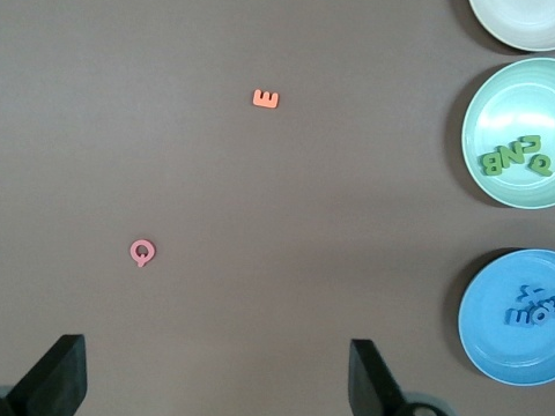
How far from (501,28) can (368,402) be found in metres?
0.615

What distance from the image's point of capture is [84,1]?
0.562m

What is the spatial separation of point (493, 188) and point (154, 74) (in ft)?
1.581

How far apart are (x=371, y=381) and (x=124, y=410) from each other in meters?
0.633

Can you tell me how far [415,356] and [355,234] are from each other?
0.203 m

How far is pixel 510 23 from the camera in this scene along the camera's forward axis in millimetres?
604

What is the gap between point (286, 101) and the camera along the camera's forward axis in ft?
1.973

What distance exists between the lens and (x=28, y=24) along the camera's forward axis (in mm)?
561

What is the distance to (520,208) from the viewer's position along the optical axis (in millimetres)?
648

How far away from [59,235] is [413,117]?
51.4cm

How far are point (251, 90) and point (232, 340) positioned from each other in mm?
352

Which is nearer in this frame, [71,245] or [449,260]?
[71,245]

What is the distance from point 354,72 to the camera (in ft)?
1.977

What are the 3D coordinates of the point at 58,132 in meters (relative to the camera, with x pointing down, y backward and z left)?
(-0.103, -0.585, 0.298)

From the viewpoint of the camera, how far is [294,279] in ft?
2.099

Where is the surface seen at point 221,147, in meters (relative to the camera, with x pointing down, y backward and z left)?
(-0.083, -0.604, 0.077)

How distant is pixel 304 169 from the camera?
2.025ft

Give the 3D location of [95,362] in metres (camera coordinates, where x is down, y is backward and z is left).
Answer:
(0.223, -0.637, 0.264)

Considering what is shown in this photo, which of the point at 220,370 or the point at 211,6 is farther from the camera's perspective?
the point at 220,370

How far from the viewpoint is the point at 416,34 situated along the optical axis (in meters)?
0.601
